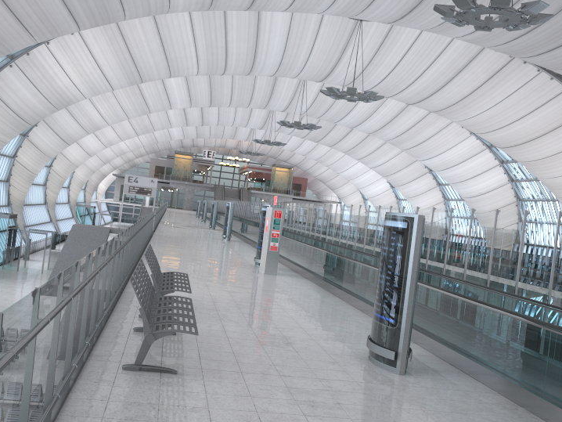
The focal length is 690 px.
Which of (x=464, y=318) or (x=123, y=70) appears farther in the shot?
(x=123, y=70)

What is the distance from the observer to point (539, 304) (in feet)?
31.5

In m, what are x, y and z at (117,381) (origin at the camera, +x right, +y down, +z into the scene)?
(-1.50, 1.56, 6.35)

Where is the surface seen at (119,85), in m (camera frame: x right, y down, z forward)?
(-11.43, -8.85, 49.11)

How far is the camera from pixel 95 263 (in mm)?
7844

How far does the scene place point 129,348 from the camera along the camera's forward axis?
780cm

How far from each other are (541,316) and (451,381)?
2.29 m

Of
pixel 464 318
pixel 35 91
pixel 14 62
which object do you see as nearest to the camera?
pixel 464 318

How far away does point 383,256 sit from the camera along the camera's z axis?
28.3ft

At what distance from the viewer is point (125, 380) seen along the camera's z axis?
644 cm

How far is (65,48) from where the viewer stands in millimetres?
42815

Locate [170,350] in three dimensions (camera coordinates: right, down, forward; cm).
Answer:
(-126, 159, 792)

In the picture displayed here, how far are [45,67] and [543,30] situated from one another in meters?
29.3

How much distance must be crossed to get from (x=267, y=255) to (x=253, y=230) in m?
14.2

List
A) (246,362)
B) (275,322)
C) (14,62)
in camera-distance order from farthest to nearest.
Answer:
(14,62) > (275,322) > (246,362)

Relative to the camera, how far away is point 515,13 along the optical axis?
23181mm

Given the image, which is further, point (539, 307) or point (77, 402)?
point (539, 307)

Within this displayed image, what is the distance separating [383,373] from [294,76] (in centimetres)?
4564

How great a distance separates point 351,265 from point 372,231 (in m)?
4.19

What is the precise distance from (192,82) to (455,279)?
5327cm

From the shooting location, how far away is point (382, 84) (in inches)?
1993

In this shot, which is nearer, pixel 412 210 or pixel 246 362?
pixel 246 362

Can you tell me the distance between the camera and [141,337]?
27.7ft
